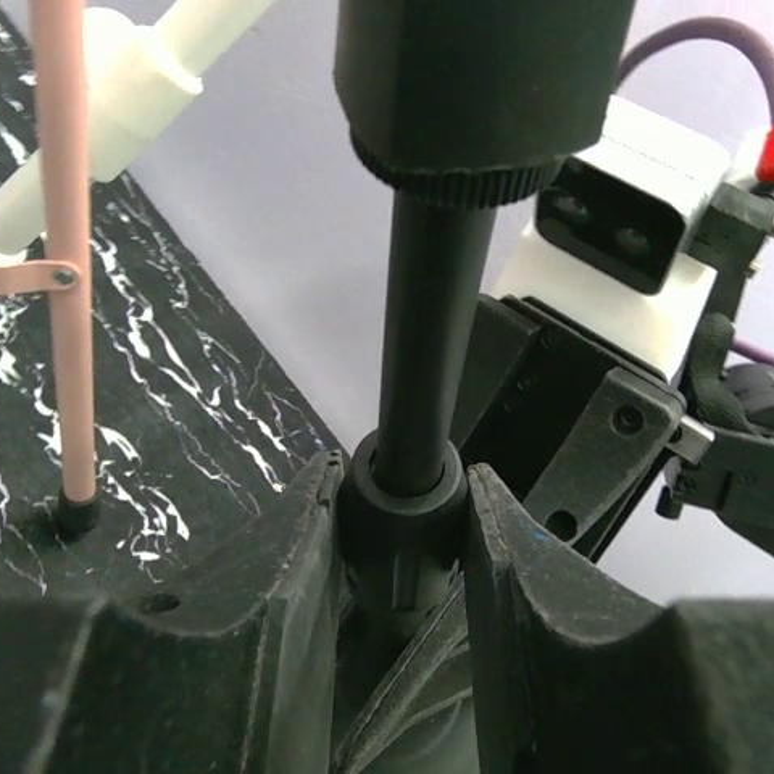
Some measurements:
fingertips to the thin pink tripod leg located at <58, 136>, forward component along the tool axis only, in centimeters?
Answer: 10.1 cm
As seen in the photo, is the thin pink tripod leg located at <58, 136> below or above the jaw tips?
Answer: above
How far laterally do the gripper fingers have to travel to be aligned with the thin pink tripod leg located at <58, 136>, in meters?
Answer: left by 0.100 m
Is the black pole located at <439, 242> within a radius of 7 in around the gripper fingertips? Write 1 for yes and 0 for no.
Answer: 1
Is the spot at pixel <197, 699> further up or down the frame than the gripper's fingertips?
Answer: down
